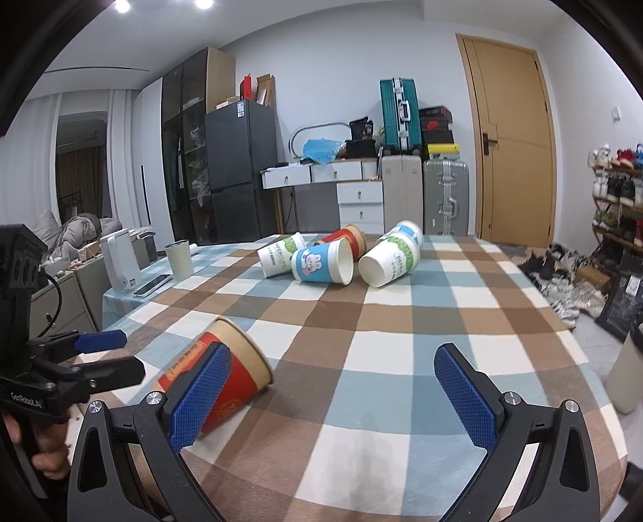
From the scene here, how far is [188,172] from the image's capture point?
2.179 m

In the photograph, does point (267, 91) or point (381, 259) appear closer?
point (381, 259)

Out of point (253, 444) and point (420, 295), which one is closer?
point (253, 444)

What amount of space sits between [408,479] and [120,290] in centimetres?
104.1

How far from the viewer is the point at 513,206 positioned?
1.888m

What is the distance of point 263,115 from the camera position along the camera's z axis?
194.1cm

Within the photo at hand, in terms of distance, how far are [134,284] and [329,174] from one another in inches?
60.67

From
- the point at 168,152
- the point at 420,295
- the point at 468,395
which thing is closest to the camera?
the point at 468,395

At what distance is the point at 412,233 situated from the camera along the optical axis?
17.83 inches

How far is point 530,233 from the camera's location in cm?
191.7

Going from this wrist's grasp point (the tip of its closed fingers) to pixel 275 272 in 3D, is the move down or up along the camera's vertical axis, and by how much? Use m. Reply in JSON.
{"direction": "up", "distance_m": 0.046}

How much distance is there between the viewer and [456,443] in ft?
0.427

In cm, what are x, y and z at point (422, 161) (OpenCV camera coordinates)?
(69.6, -90.3, 167.6)

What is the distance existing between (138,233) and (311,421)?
133.6cm

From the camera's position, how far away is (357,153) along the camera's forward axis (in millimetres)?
1751

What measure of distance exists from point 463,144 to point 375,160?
3.122 feet

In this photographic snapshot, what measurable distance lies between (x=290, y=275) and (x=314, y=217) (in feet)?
6.648

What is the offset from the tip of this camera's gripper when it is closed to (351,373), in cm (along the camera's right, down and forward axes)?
(1.7, 5.2, 8.7)

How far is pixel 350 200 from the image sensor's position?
1.842 meters

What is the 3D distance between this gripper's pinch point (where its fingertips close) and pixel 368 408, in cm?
8.8

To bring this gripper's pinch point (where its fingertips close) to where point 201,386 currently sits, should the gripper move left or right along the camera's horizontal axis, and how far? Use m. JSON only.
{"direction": "left", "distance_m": 0.052}

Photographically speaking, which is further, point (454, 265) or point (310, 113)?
point (310, 113)

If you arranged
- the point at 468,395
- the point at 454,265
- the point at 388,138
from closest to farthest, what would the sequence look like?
the point at 468,395 → the point at 454,265 → the point at 388,138

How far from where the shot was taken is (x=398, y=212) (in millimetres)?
1775

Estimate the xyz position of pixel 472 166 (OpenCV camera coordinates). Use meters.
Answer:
(1.320, -1.045, 1.879)

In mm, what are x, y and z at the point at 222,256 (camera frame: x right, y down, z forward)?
(-299, -57, 625)

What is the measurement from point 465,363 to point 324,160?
1.935 meters
